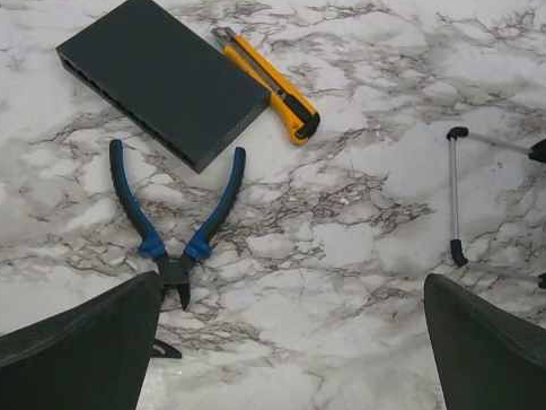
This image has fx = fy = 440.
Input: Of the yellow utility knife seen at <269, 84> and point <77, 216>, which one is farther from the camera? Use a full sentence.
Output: Comparing point <77, 216> with the yellow utility knife seen at <269, 84>, the object at greater depth is the yellow utility knife seen at <269, 84>.
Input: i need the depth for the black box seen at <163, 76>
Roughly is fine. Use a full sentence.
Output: Measured from the camera, the black box seen at <163, 76> is 0.40 metres away.
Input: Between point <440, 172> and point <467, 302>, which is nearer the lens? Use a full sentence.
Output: Depth-wise, of point <467, 302> and point <440, 172>, the nearer is point <467, 302>.
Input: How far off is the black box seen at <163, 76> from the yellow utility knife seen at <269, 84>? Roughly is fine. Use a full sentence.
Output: The distance separating the yellow utility knife seen at <269, 84> and the black box seen at <163, 76> is roughly 0.10 metres.
